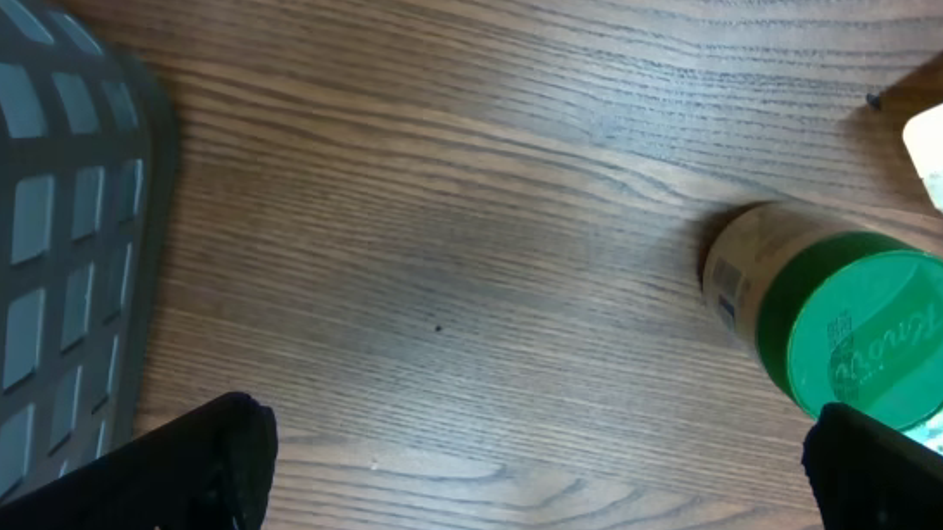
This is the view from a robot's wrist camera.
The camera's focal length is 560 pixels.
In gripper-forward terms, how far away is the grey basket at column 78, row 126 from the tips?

8.3 centimetres

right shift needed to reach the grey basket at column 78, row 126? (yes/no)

no

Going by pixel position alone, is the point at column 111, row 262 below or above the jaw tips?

above

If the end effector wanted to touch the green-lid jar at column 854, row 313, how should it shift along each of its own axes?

right: 10.2 centimetres / down: 3.0 centimetres / forward: 7.7 centimetres

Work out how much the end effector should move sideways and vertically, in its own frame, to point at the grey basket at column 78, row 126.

left: 12.9 centimetres / up: 2.9 centimetres

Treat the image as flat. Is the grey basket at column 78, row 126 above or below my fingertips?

above

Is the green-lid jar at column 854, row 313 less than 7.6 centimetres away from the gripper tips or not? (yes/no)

no

